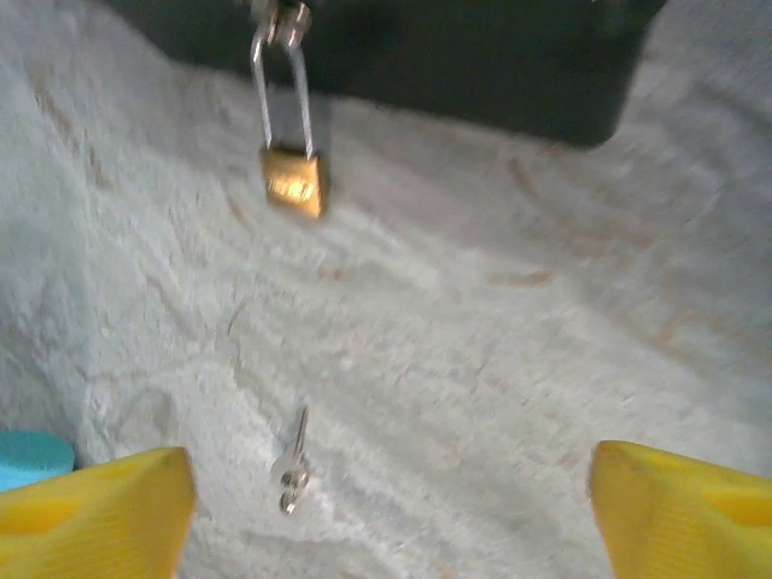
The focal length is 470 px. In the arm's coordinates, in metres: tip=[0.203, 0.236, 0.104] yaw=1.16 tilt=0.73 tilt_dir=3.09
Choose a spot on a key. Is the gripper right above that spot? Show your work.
Key: at (296, 463)
Where the gripper would land: (466, 435)
Gap right in the picture ≈ -0.071 m
Gap up in the picture ≈ -0.011 m
Picture right, in the arm's axes = (cos(yaw), sin(yaw)) = (cos(1.16), sin(1.16)) = (0.399, 0.917)
Picture up, in the arm's axes = (-sin(yaw), cos(yaw)) = (-0.917, 0.399)
Move = gap right · picture right + gap up · picture up = -0.071 · (0.399, 0.917) + (-0.011) · (-0.917, 0.399) = (-0.018, -0.069) m
Goal = tip + move = (0.203, 0.236) + (-0.018, -0.069) = (0.185, 0.167) m
Distance to move = √((-0.018)² + (-0.069)²) = 0.071 m
Lined up (within 0.02 m)? 0.071 ≥ 0.02, so no
